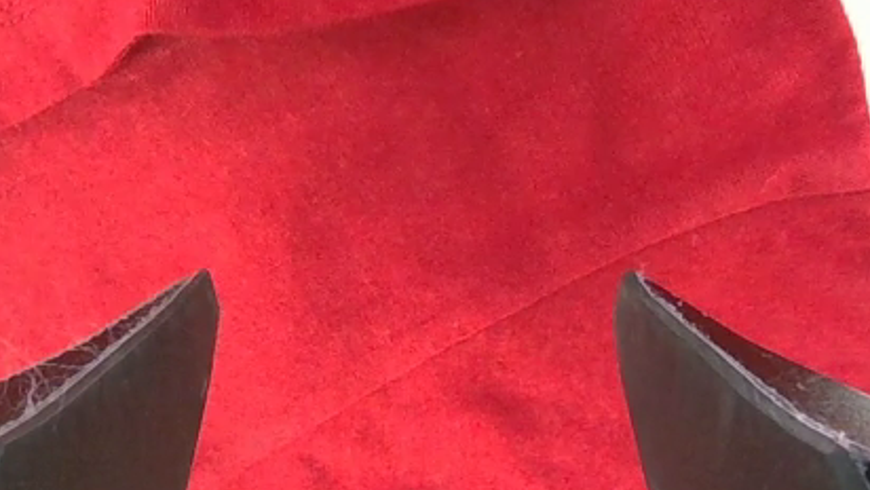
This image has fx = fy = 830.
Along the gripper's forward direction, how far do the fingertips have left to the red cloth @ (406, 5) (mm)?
55
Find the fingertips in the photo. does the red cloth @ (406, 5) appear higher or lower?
higher
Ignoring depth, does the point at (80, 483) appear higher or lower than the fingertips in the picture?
lower
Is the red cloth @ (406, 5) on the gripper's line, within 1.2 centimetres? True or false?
false
